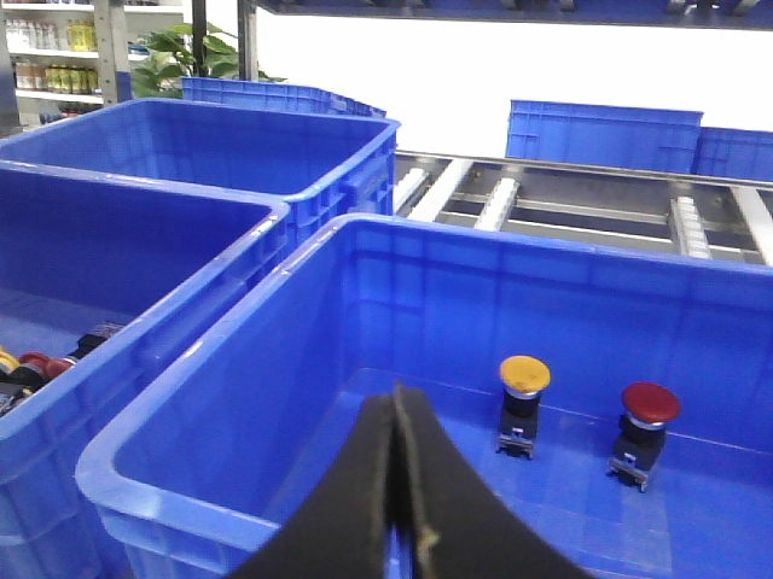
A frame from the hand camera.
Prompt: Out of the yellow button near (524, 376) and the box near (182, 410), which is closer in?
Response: The box.

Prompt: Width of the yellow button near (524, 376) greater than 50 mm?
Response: No.

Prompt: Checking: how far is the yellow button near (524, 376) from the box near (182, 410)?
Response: Approx. 9.6 in.

